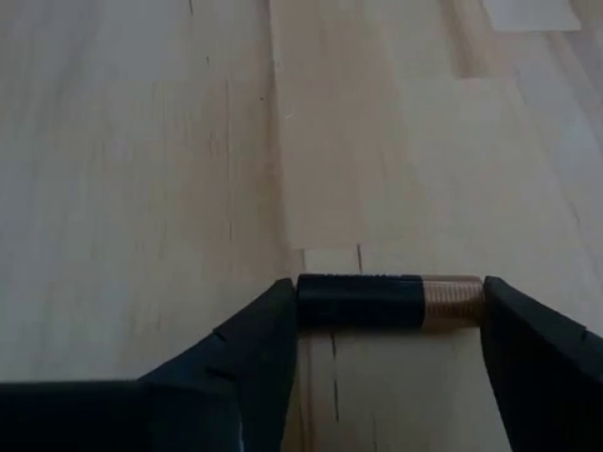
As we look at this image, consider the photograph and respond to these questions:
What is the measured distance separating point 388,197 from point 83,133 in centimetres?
10.2

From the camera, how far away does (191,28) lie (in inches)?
6.40

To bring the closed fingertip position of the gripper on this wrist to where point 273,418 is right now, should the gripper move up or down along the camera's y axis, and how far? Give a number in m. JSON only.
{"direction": "down", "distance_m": 0.019}

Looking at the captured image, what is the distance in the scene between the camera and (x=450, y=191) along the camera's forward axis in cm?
12.9

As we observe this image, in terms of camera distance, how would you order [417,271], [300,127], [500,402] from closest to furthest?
[500,402] → [417,271] → [300,127]

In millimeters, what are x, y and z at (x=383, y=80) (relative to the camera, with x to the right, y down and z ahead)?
(31, -54, 151)

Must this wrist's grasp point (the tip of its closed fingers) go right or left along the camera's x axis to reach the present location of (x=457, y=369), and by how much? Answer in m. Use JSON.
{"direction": "right", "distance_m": 0.020}

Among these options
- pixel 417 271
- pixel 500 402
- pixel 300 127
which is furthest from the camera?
pixel 300 127

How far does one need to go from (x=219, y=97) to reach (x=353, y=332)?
9.3cm

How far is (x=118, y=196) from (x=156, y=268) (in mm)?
28

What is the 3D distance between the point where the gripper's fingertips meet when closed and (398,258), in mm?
17

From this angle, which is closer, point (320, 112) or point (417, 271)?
point (417, 271)

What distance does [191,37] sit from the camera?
0.527 feet

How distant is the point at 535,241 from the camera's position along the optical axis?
121mm

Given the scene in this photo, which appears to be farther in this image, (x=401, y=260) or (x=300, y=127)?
(x=300, y=127)

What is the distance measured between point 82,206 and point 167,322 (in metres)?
0.046

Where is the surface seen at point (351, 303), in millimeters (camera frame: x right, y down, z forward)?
(12, 18, 96)

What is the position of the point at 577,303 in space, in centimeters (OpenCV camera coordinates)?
(8.1, 2.3, 11.2)

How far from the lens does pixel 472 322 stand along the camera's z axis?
0.321 ft

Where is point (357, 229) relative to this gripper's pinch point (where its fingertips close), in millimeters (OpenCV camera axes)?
(-4, -18, 16)

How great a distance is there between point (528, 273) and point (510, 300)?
3.9 cm

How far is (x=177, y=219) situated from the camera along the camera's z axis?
0.414ft

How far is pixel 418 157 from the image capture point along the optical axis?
0.443ft

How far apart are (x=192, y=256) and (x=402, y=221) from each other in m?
0.063

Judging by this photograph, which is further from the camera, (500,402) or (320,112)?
(320,112)

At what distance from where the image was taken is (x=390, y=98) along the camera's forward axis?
5.78 inches

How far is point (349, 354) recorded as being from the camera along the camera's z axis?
10.7cm
